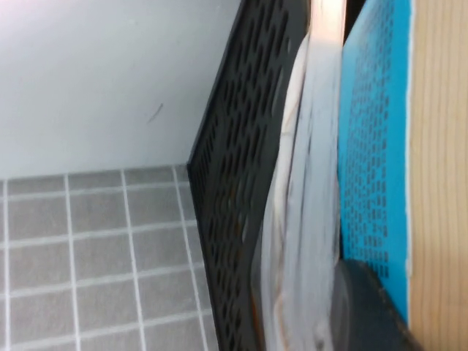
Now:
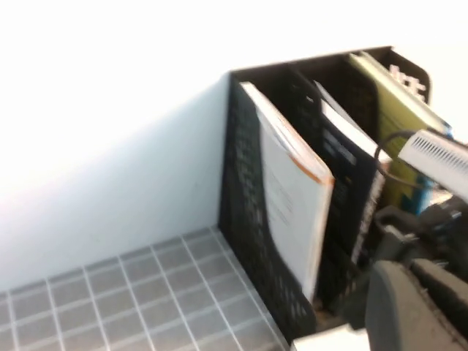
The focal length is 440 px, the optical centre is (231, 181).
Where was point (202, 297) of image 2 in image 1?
[119, 290]
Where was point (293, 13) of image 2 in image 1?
out of view
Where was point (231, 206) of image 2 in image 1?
[208, 162]
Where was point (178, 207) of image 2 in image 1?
[125, 132]
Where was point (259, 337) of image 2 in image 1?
out of view
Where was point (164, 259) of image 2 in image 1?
[80, 207]
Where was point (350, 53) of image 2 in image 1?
out of view
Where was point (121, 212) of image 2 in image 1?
[15, 121]
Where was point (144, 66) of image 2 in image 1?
out of view
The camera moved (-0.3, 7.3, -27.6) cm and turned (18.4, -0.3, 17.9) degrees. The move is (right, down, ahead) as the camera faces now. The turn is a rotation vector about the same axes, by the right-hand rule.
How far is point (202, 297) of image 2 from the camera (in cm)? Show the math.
Same point in image 1: (119, 290)
Lens distortion: small
Corrected for the turn = (119, 290) rotated by (-18.4, 0.3, -17.9) degrees = (173, 493)
Parallax in y = 493 - 297 = 196 px
Pixels from centre = 493 - 181 = 312 px
Depth = (focal length * move down - pixels from centre * move ahead) / parallax = (440 * 7.3 - 312 * (-27.6)) / 196 = (3212 - (-8611.2)) / 196 = 11823.2 / 196 = 60.3 cm
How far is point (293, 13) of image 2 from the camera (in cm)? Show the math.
Same point in image 1: out of view, so can't triangulate
Estimated depth ≈ 51.9 cm
